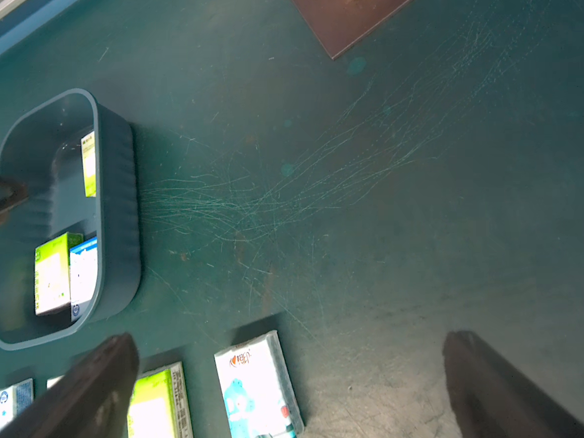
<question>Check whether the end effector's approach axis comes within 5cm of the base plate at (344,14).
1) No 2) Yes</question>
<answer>1</answer>
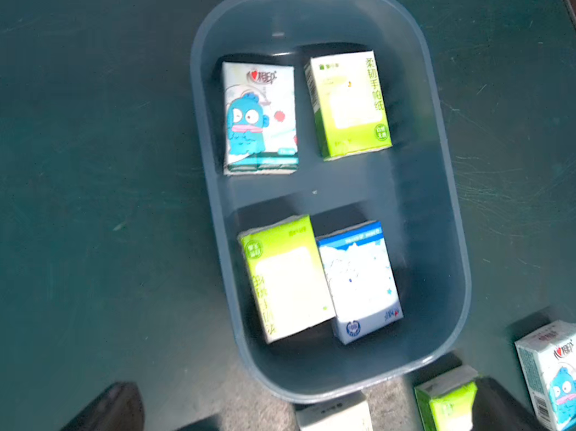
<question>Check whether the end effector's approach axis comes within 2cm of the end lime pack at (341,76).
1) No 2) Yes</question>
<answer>1</answer>
